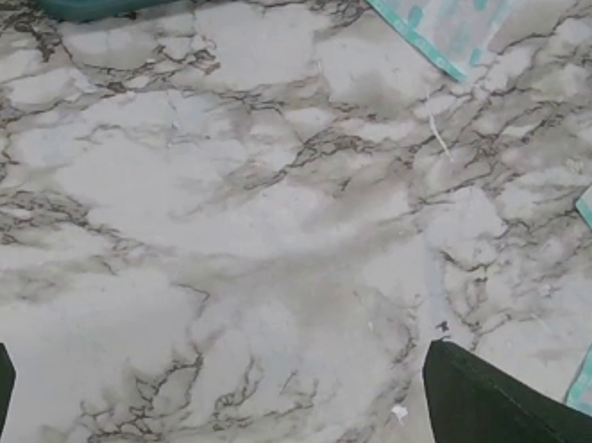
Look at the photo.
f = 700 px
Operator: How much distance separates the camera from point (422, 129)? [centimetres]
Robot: Approx. 35.2 cm
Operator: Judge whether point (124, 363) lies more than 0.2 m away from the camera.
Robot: Yes
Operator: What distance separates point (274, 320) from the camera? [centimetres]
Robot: Approx. 31.6 cm
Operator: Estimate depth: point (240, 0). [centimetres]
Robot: Approx. 32.8 cm
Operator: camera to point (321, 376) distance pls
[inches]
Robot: Approx. 12.6 in
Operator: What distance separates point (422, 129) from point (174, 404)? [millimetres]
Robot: Approx. 178 mm
